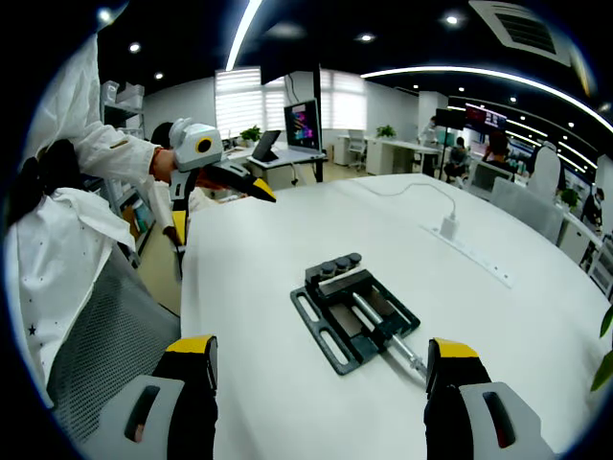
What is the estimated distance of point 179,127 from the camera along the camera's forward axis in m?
0.21

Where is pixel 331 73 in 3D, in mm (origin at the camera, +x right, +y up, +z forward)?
(369, 4093, 3595)

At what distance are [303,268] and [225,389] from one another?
23.9 cm

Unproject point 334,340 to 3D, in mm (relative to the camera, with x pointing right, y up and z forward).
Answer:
(23, -123, 237)

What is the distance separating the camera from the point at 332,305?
0.842 feet

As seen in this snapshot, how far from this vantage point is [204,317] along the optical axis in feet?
0.86

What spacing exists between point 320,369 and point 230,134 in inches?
178.61

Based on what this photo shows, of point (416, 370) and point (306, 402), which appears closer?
point (306, 402)

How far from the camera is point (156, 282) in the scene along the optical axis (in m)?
1.29

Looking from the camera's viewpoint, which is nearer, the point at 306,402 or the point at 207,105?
the point at 306,402

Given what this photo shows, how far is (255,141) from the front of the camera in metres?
2.80

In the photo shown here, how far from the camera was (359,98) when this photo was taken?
4130mm

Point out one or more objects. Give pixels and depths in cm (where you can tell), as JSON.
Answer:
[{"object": "vise", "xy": [355, 309], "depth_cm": 26.3}, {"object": "mesh chair", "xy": [105, 335]}]

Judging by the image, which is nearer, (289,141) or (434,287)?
(434,287)

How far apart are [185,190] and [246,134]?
3.00m

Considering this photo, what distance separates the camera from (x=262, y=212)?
57.1 centimetres

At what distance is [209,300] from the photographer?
0.956ft

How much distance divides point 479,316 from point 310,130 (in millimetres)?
848
